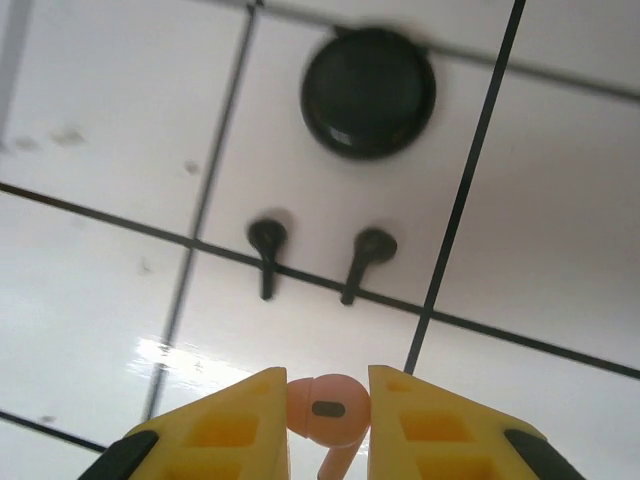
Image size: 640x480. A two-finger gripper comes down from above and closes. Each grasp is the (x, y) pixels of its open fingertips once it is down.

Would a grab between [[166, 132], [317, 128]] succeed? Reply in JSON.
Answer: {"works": false, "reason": "finger_hits_object"}

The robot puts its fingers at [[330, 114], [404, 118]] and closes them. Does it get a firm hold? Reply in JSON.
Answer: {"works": false, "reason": "too_narrow"}

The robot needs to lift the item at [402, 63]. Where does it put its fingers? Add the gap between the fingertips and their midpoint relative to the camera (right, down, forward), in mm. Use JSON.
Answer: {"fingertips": [[278, 95], [463, 104]], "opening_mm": 71, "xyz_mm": [19, -56, 151]}

